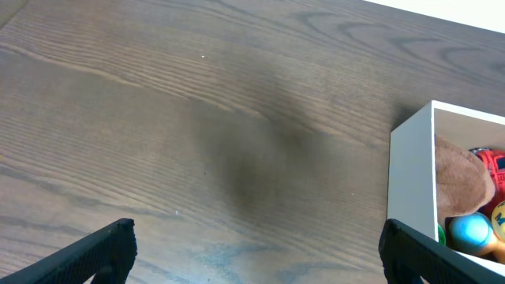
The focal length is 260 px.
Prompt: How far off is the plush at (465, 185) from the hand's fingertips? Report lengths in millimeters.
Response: 335

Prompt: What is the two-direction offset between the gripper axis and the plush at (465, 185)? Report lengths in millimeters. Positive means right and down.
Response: (258, 111)

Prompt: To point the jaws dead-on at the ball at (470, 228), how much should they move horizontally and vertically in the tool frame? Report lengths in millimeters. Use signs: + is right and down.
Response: (275, 167)

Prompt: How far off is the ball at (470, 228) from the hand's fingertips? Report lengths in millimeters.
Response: 364

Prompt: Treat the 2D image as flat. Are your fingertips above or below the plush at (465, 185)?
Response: below

